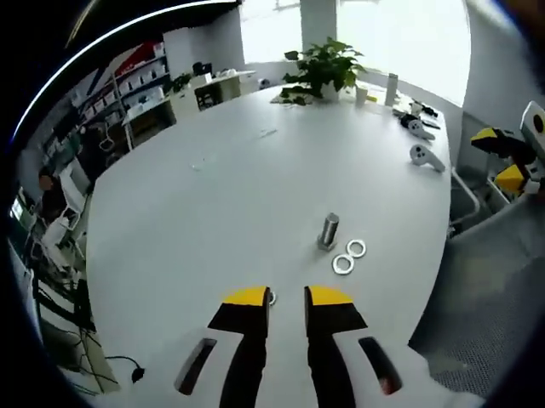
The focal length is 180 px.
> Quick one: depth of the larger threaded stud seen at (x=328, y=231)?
about 24.3 cm
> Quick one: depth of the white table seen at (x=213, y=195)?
about 36.9 cm
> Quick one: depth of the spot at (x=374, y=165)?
about 41.5 cm
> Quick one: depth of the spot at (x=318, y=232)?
about 29.6 cm
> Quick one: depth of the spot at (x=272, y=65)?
about 261.7 cm
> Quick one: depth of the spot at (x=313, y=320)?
about 7.0 cm
